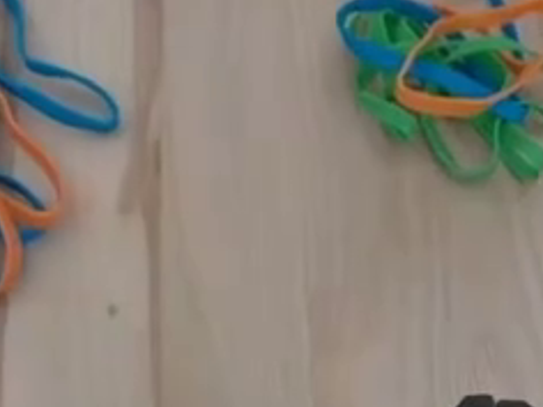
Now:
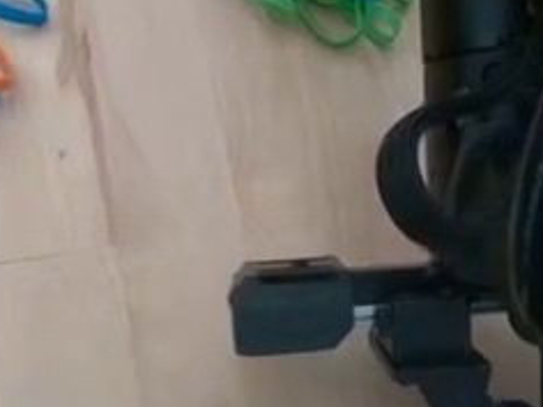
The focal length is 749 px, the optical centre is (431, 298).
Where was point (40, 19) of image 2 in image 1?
[108, 126]
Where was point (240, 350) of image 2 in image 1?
out of view
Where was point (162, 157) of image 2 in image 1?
[229, 321]
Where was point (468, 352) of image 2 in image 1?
moved
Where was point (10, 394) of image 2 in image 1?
out of view
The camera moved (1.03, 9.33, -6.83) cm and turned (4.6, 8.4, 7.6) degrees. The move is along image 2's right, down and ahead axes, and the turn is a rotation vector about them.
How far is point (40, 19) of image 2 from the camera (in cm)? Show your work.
In image 1: (108, 126)
Lens distortion: small
Without the rotation = (108, 126) rotated by (-4.6, -8.4, -7.6) degrees = (-44, 231)
Shift in y = 231 - 19 = 212 px
Pixels from centre = 231 - 298 = -67 px
Depth = (focal length * move down - pixels from centre * move ahead) / shift = (749 * 9.33 - (-67) * (-6.83)) / 212 = (6988.17 - 457.61) / 212 = 6530.56 / 212 = 30.8 cm
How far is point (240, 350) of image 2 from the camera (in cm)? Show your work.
In image 1: out of view, so can't triangulate
Estimated depth ~ 20.3 cm
